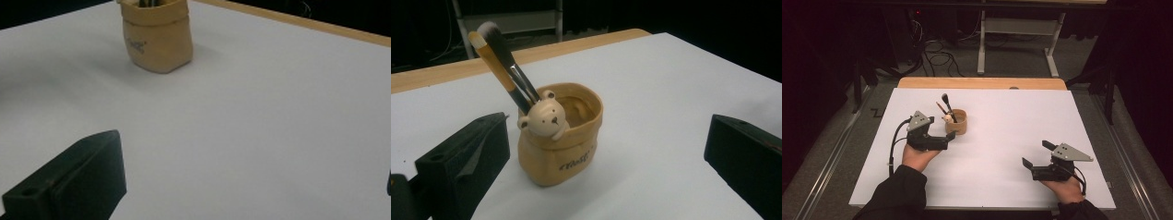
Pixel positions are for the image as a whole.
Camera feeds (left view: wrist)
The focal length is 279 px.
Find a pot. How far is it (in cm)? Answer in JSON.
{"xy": [155, 30], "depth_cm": 29.8}
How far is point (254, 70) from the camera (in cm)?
33.3
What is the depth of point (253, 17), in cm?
47.6
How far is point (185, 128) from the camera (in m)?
0.252
